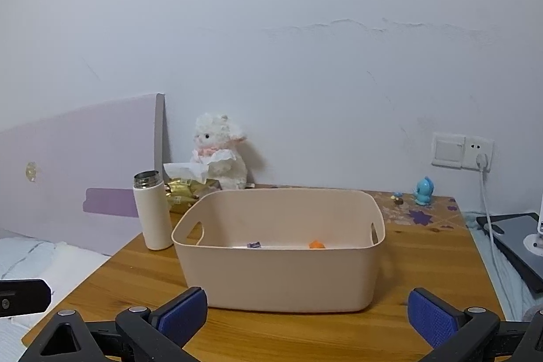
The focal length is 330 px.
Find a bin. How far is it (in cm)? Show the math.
Pixel: (288, 272)
Edges: (175, 250), (379, 250)
Apparent size = 379 - 175 = 204 px
Actual size ≈ 26.2 cm
Depth = focal length × actual size / apparent size = 330 × 26.2 / 204 = 42.4 cm
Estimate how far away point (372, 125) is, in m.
0.832
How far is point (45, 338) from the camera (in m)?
0.063
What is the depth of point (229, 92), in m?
0.859
